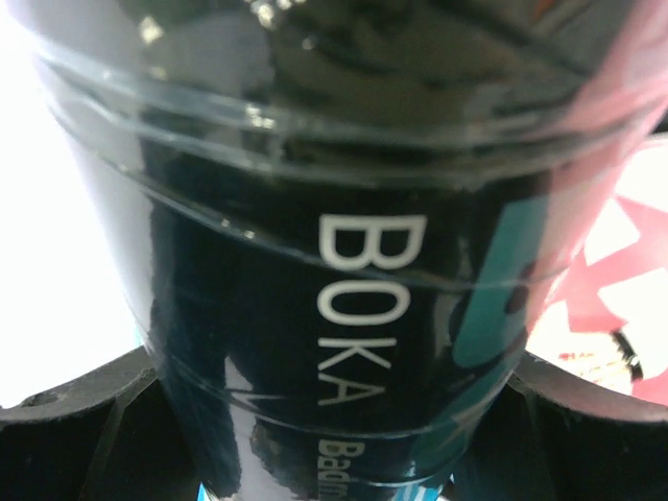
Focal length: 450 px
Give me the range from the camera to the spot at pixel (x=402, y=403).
About 2.5 in.

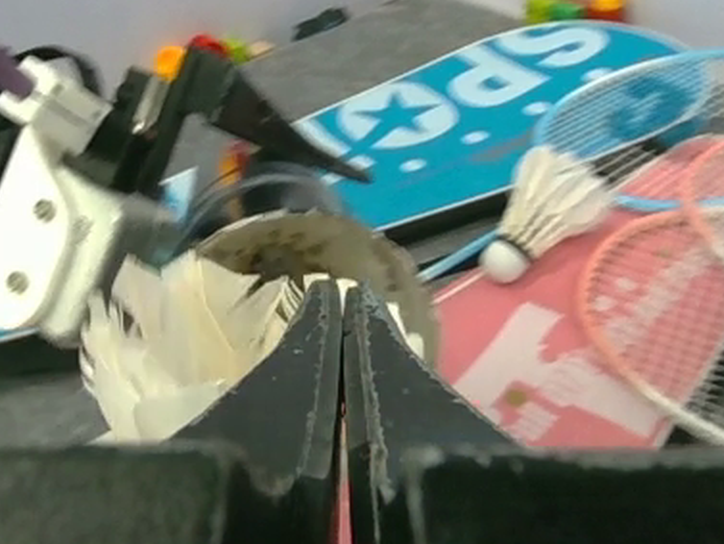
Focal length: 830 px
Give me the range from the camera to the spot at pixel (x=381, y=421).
About 3.4 in.

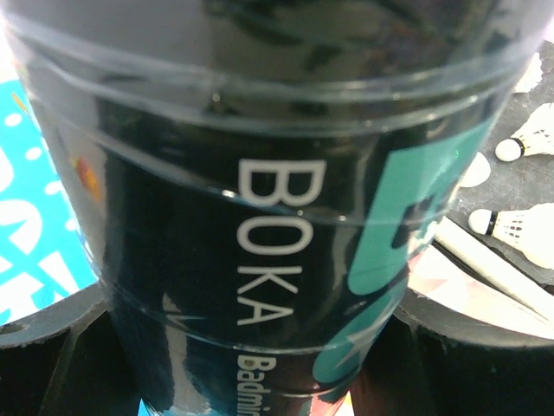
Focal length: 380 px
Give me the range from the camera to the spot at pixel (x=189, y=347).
About 2.6 in.

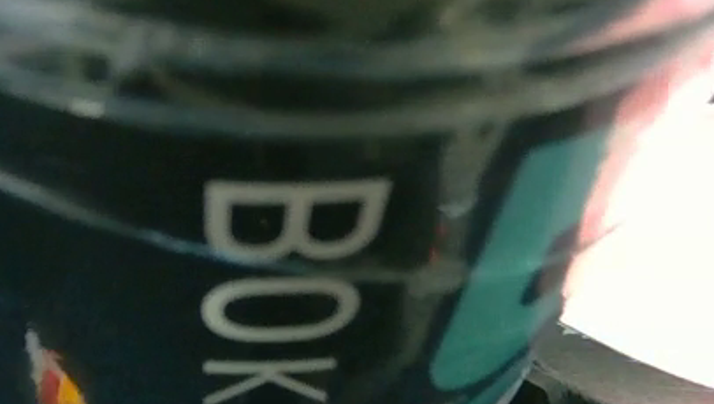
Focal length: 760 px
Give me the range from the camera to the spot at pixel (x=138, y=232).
About 2.0 in.

